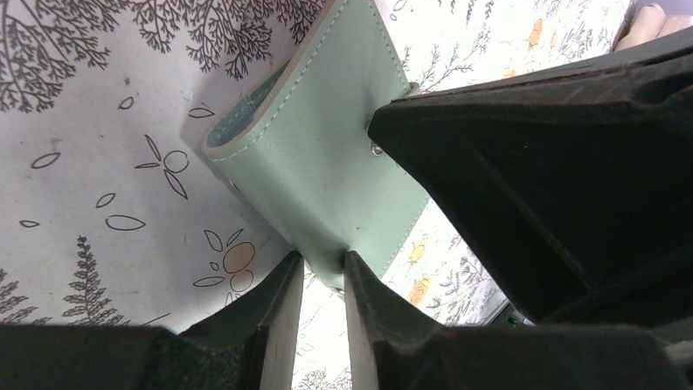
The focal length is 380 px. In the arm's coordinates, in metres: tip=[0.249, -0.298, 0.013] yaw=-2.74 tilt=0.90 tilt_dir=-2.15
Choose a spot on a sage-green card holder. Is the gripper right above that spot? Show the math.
Sage-green card holder: at (323, 162)
Going straight down, the gripper lands at: (323, 255)
Gap right in the image: about -0.008 m
Gap up in the image: about 0.042 m
Image right, in the arm's axes = (cos(yaw), sin(yaw)) = (cos(-2.74), sin(-2.74)) = (-0.920, -0.391)
Image up, in the arm's axes = (-sin(yaw), cos(yaw)) = (0.391, -0.920)
Move = gap right * image right + gap up * image up = -0.008 * (-0.920, -0.391) + 0.042 * (0.391, -0.920) = (0.024, -0.036) m
New position = tip + move = (0.249, -0.298) + (0.024, -0.036) = (0.273, -0.334) m
Length of the move = sqrt(0.024^2 + (-0.036)^2) = 0.043 m
Lined up (within 0.02 m)? 0.043 >= 0.02, so no
